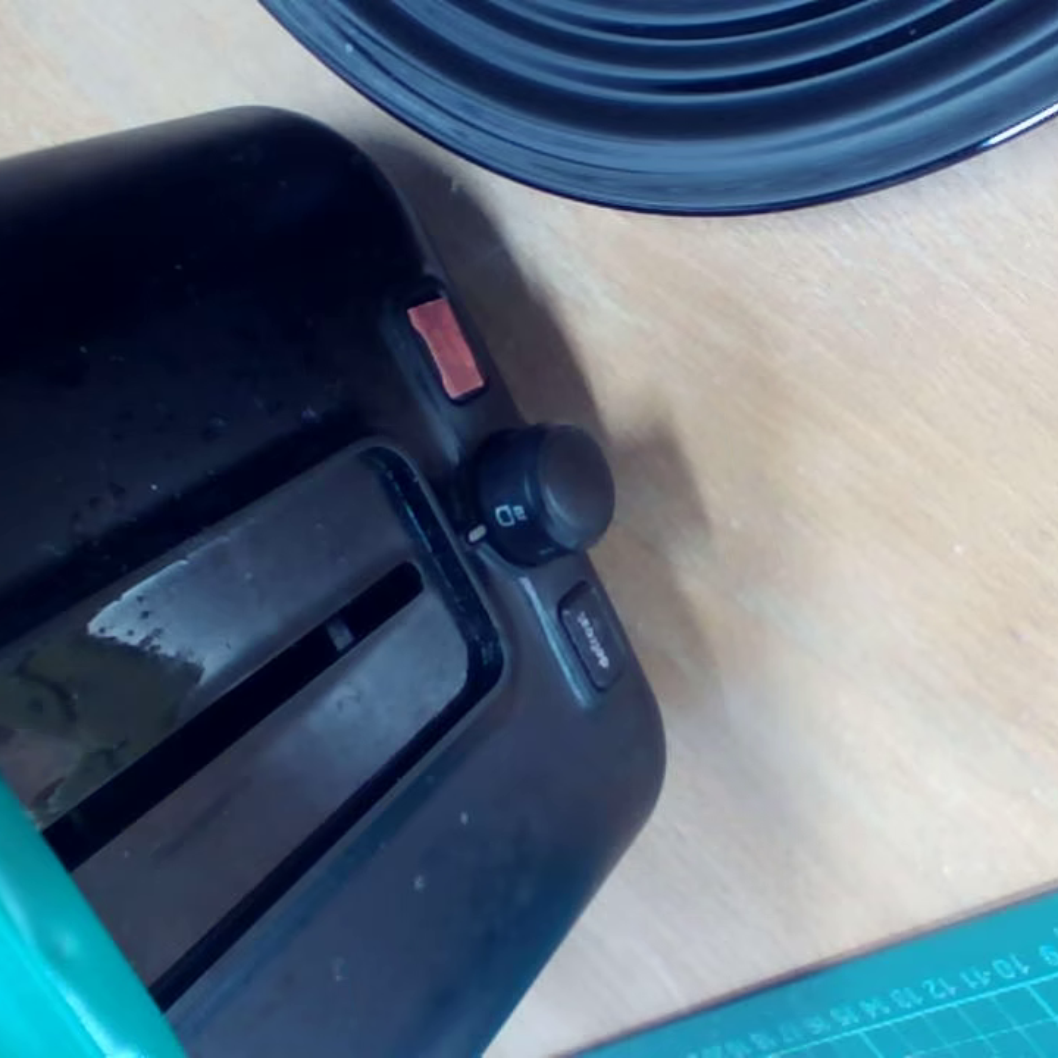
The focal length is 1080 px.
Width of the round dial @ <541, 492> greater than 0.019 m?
Yep
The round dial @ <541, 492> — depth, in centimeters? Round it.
32 cm
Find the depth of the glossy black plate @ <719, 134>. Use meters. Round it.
0.32 m
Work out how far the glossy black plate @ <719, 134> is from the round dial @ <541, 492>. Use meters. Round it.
0.12 m
